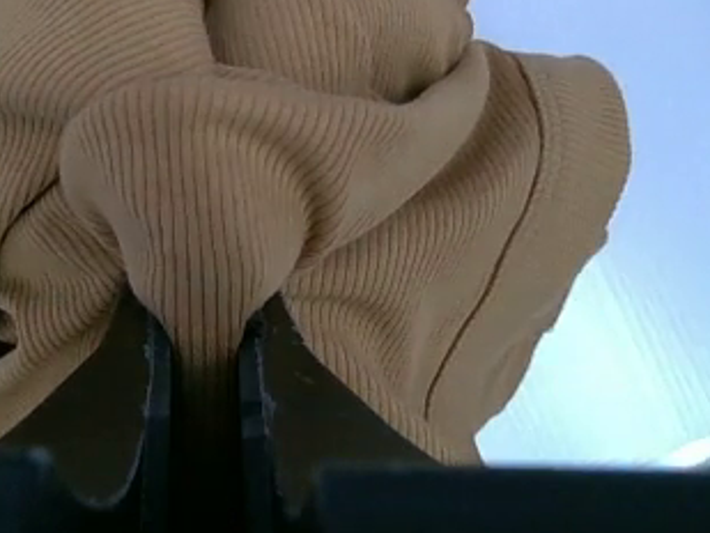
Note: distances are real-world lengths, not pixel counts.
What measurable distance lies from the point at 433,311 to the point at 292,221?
3.5 centimetres

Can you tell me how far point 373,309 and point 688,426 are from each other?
0.990 ft

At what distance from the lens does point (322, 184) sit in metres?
0.121

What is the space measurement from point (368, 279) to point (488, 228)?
23 millimetres

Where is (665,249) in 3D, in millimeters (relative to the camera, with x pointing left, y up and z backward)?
(-132, 8, -407)

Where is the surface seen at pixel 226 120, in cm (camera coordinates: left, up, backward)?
(1.7, 1.9, -11.4)

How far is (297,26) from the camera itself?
5.29 inches

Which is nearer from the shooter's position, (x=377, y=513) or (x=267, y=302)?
(x=377, y=513)

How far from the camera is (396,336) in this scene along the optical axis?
0.451ft

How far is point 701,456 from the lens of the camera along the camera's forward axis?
1.309 feet

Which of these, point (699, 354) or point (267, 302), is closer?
point (267, 302)

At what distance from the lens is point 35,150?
0.125m

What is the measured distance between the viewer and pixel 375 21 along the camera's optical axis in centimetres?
13.8

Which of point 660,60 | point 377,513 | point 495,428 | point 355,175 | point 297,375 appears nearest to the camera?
point 377,513

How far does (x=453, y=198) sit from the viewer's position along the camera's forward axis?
14.2 centimetres

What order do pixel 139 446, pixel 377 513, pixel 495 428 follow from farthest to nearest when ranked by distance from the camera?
pixel 495 428 → pixel 139 446 → pixel 377 513

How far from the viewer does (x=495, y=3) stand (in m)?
0.405

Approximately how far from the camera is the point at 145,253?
0.109 meters

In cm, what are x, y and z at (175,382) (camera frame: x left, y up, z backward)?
(2.2, -1.4, -10.8)

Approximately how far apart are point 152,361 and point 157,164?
0.026m

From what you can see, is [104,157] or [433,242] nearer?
[104,157]

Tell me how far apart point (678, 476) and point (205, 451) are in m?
0.079
